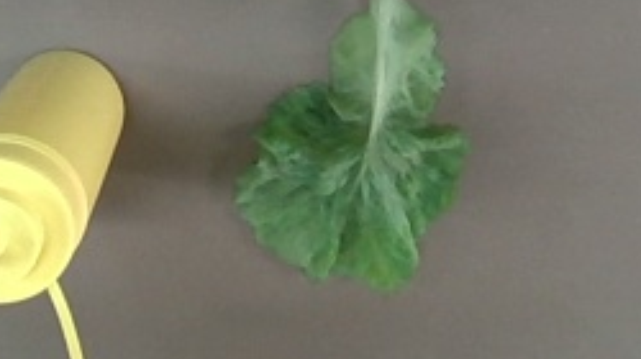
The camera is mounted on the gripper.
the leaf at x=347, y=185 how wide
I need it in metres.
Around 0.109 metres.
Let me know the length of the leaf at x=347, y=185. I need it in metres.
Around 0.156 metres.
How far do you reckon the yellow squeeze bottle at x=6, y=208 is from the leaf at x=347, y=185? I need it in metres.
Around 0.214 metres.
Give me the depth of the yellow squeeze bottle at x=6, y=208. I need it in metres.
Around 0.374 metres.
